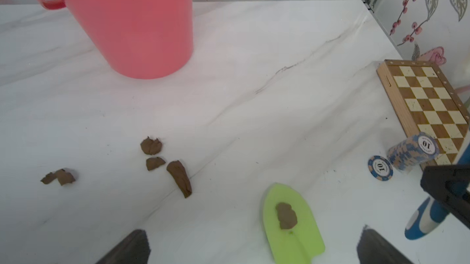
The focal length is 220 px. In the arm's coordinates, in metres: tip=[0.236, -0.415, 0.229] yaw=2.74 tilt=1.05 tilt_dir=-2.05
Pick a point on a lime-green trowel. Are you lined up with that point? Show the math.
Lime-green trowel: pixel (297, 244)
Spot straight below the gripper: (230, 263)
Offset right in the picture: about 0.085 m
Offset up in the picture: about 0.021 m
Picture right, in the arm's axes = (cos(yaw), sin(yaw)) = (cos(2.74), sin(2.74)) = (-0.920, 0.391)
Picture up, in the arm's axes = (-sin(yaw), cos(yaw)) = (-0.391, -0.920)
Move = offset right * picture right + offset up * picture up = 0.085 * (-0.920, 0.391) + 0.021 * (-0.391, -0.920) = (-0.086, 0.014) m
Goal = tip + move = (0.236, -0.415) + (-0.086, 0.014) = (0.150, -0.401) m
Length of the move = sqrt((-0.086)^2 + 0.014^2) = 0.087 m
Lined up (within 0.02 m)? 0.087 >= 0.02, so no
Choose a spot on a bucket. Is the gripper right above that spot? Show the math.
Bucket: pixel (119, 12)
Spot straight below the gripper: (230, 263)
Offset right in the picture: about -0.157 m
Offset up in the picture: about 0.239 m
Picture right, in the arm's axes = (cos(yaw), sin(yaw)) = (cos(2.74), sin(2.74)) = (-0.920, 0.391)
Picture up, in the arm's axes = (-sin(yaw), cos(yaw)) = (-0.391, -0.920)
Move = offset right * picture right + offset up * picture up = -0.157 * (-0.920, 0.391) + 0.239 * (-0.391, -0.920) = (0.051, -0.281) m
Goal = tip + move = (0.236, -0.415) + (0.051, -0.281) = (0.287, -0.696) m
Length of the move = sqrt(0.051^2 + (-0.281)^2) = 0.286 m
Lined up (within 0.02 m)? 0.286 >= 0.02, so no
